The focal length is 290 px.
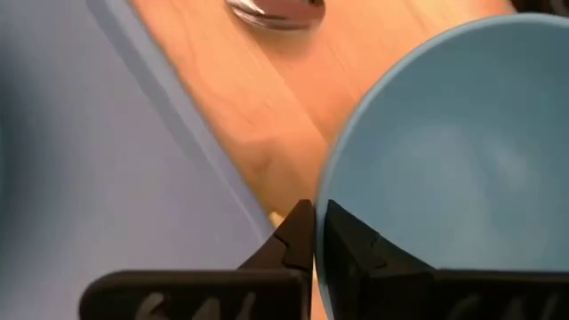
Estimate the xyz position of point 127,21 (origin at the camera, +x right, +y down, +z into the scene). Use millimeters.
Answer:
(-92, -81, 165)

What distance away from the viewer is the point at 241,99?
0.567 ft

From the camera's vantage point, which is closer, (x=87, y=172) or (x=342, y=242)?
(x=342, y=242)

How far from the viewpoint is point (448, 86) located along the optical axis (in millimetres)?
117

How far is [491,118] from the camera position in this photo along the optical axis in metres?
0.128

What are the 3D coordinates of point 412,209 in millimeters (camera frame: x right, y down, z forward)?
(58, 22, 131)

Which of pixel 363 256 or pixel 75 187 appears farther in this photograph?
pixel 75 187

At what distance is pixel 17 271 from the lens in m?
0.155

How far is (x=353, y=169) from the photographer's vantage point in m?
0.116

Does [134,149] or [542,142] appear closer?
[542,142]

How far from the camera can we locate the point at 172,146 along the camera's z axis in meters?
0.167

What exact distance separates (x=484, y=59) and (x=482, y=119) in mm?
30

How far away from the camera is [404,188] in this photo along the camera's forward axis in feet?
0.422

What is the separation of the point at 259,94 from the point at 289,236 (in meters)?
0.119

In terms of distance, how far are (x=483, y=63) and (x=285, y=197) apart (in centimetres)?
11.8

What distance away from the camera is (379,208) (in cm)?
12.5

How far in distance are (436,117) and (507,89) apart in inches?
1.21
